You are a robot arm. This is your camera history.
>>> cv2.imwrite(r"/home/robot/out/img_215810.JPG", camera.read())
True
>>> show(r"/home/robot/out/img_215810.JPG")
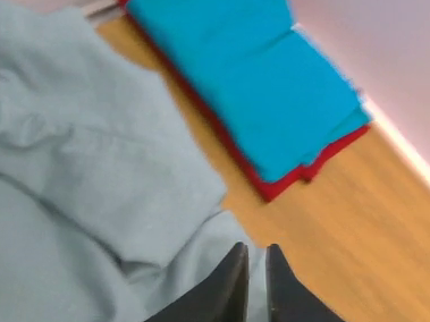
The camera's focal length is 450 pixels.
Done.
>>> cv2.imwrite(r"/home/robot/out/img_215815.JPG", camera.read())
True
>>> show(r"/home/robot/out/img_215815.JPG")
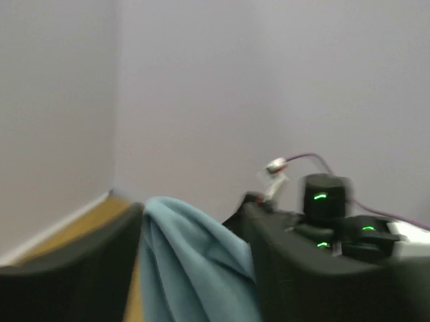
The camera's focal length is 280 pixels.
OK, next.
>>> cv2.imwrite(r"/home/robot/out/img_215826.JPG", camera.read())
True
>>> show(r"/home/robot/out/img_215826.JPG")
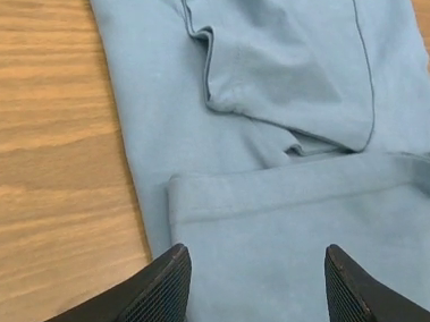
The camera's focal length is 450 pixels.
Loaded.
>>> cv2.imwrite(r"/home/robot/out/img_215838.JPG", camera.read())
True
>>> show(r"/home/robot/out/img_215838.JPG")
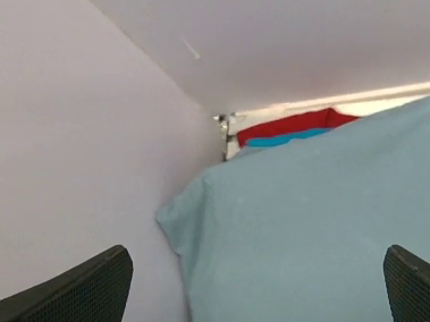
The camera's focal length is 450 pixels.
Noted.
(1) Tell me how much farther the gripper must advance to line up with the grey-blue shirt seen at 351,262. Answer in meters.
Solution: 0.105 m
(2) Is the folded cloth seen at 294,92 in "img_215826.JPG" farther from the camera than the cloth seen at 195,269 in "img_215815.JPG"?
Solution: yep
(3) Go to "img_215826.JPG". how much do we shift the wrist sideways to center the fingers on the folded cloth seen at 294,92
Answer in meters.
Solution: 0.020 m to the right
